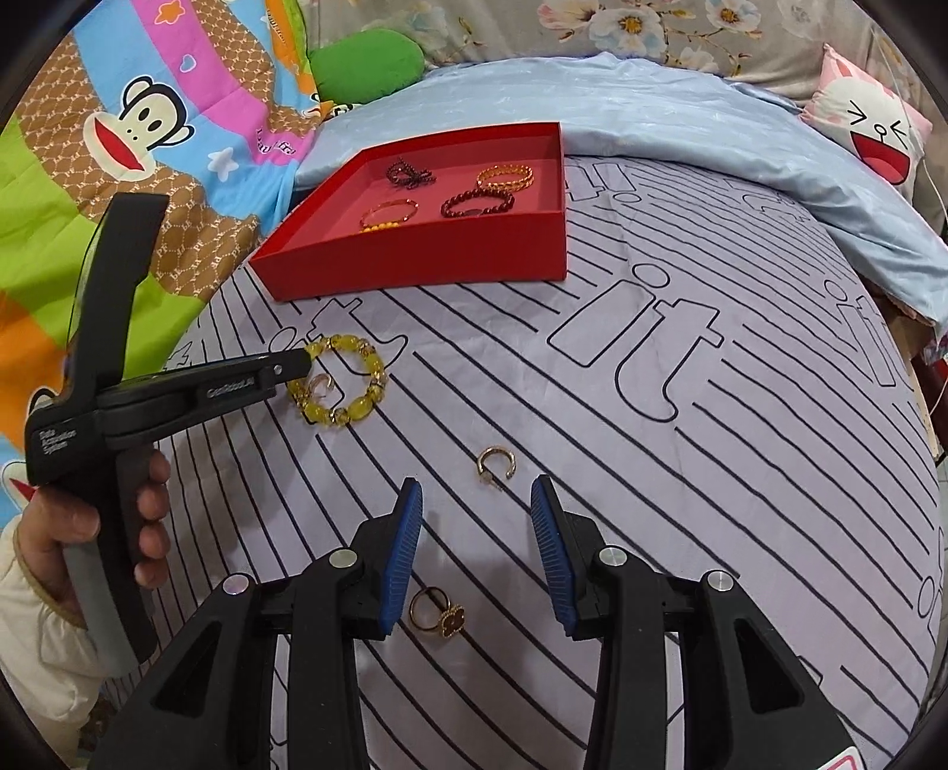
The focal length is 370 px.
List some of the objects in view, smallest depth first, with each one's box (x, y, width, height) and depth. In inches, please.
- gold ring: [409, 586, 57, 54]; 4.8 in
- red box: [249, 123, 317, 178]; 8.7 in
- gold ring: [477, 164, 57, 29]; 12.7 in
- black bracelet: [386, 158, 50, 32]; 14.7 in

